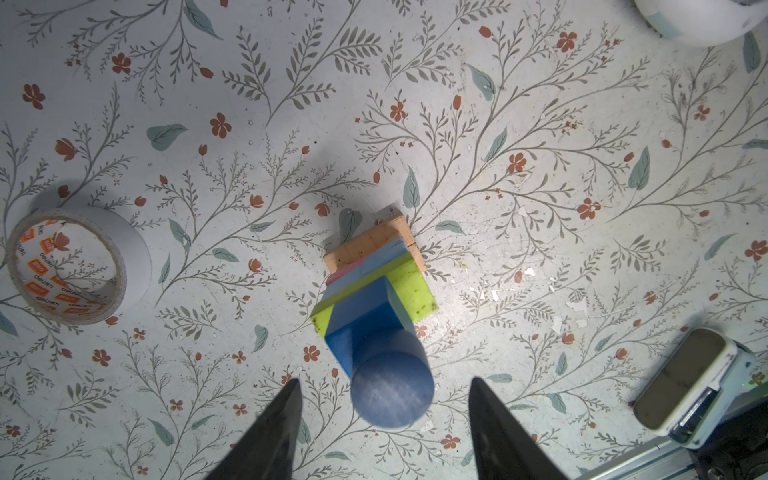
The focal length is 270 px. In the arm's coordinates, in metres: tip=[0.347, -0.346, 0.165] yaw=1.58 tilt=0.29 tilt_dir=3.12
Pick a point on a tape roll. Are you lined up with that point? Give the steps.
Tape roll: at (78, 262)
Going straight down, the gripper lands at: (382, 396)
Offset right in the image ≈ -0.265 m
Offset up in the image ≈ 0.009 m
Image right, in the arm's axes = (cos(yaw), sin(yaw)) = (cos(1.58), sin(1.58)) = (-0.009, 1.000)
Image up, in the arm's axes = (-sin(yaw), cos(yaw)) = (-1.000, -0.009)
Move = offset right × image right + offset up × image up = -0.265 × (-0.009, 1.000) + 0.009 × (-1.000, -0.009) = (-0.007, -0.265) m
Goal = tip + move = (0.347, -0.346) + (-0.007, -0.265) = (0.340, -0.611) m
Length of the move = √((-0.007)² + (-0.265)²) = 0.265 m
Lined up (within 0.02 m)? 0.265 ≥ 0.02, so no
